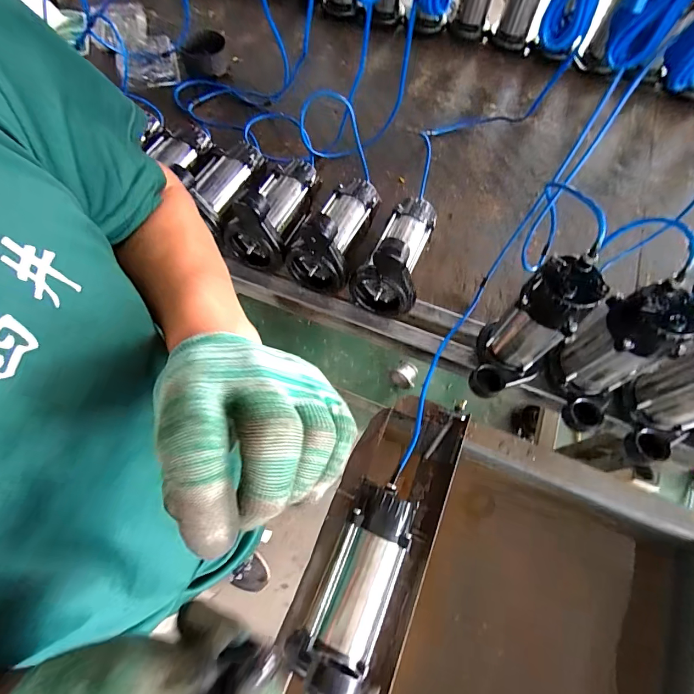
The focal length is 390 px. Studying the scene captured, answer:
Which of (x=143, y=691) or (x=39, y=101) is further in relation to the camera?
(x=39, y=101)

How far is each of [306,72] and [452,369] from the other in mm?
947

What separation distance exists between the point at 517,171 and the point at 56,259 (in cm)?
98.9

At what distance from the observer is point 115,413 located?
24.8 cm

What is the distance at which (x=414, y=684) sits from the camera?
0.76 m

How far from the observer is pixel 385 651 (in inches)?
20.93

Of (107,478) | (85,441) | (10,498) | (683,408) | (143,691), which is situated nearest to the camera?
(143,691)

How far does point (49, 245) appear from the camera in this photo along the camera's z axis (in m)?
0.21

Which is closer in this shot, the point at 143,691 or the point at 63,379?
the point at 143,691

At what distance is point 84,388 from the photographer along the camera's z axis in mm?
223

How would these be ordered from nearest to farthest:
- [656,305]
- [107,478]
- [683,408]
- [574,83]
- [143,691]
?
[143,691] < [107,478] < [656,305] < [683,408] < [574,83]

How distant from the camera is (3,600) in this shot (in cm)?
20.9

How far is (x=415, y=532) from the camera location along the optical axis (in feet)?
1.95

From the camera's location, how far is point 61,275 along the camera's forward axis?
218mm

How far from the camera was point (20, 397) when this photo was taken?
195mm

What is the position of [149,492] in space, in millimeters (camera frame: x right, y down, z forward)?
(-157, 115, 313)

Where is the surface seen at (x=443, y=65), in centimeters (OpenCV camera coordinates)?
(26.7, -77.9, 109.3)

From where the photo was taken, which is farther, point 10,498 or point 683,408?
point 683,408

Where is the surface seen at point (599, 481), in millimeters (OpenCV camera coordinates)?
(412, 219, 643)

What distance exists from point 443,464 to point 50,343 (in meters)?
0.56

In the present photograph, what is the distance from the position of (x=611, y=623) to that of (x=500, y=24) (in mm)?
1450

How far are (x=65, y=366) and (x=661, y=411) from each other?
31.08 inches

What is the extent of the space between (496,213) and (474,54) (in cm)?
59.3
